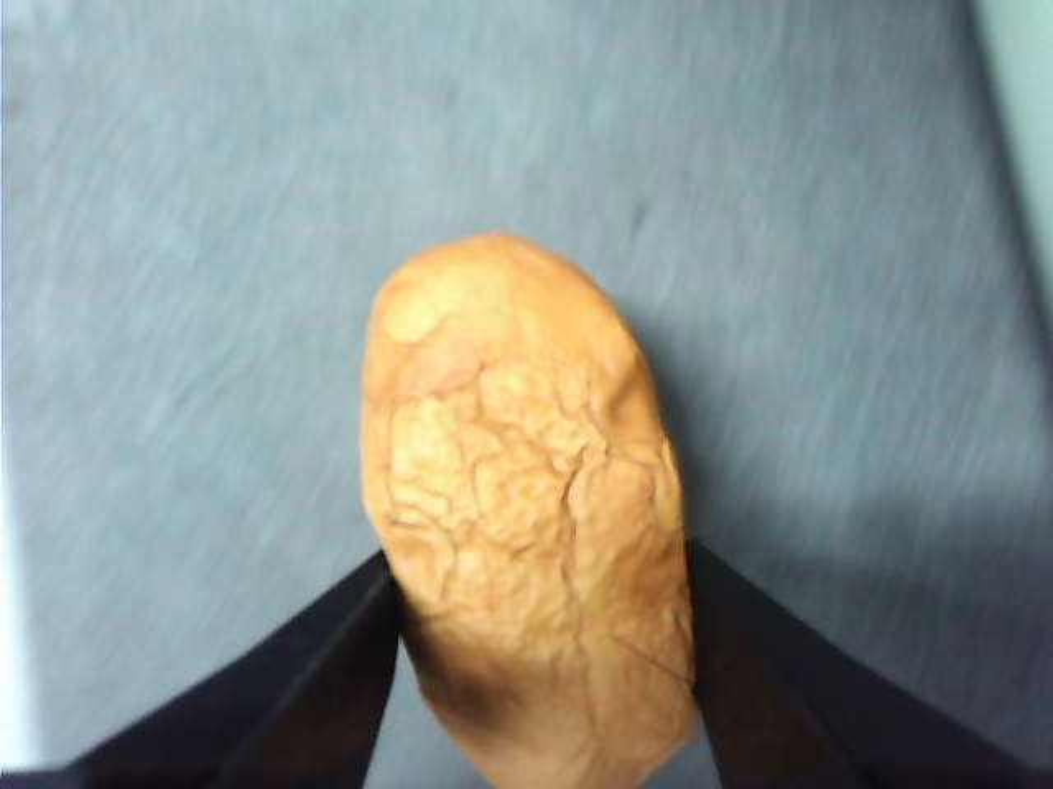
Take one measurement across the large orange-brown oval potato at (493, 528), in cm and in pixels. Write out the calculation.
Real size ≈ 4.3 cm
Endpoints: (389, 559), (678, 475)
Apparent size = √((678 - 389)² + (559 - 475)²) = 301 px
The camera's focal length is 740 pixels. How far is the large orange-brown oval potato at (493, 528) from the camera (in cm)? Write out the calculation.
Depth = focal length × real size / apparent size = 740 × 4.3 / 301 = 10.6 cm
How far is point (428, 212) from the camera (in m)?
0.158
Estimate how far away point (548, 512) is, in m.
0.097
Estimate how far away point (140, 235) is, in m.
0.160
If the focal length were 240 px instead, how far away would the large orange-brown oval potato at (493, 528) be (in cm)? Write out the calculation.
Depth = focal length × real size / apparent size = 240 × 4.3 / 301 = 3.4 cm
